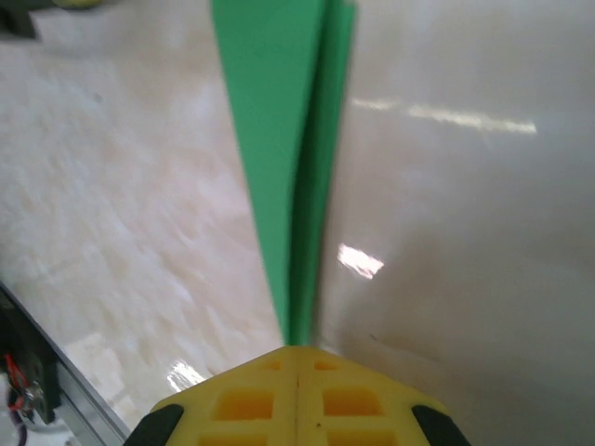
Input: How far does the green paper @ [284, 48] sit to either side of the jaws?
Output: 0.4 cm to the left, more or less.
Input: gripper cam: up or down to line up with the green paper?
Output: Up from the camera's view.
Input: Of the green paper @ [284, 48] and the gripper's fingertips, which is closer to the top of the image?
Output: The green paper @ [284, 48] is closer to the top edge than the gripper's fingertips.
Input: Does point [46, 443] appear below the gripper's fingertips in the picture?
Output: Yes.
